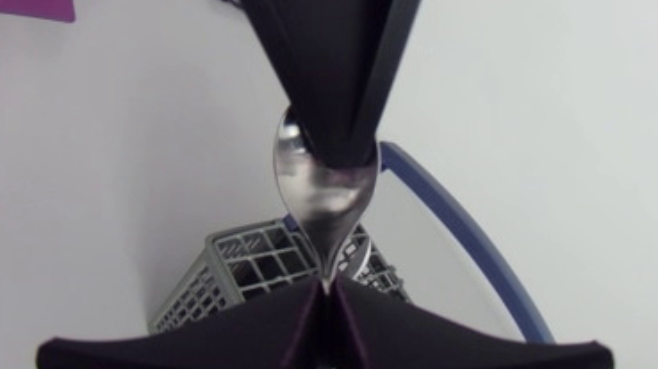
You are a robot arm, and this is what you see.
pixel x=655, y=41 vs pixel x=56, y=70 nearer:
pixel x=56, y=70
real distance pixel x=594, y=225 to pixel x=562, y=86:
243 millimetres
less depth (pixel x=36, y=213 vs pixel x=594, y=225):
pixel x=36, y=213
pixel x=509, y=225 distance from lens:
669 millimetres
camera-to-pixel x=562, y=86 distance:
600 millimetres
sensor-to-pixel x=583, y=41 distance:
568 millimetres
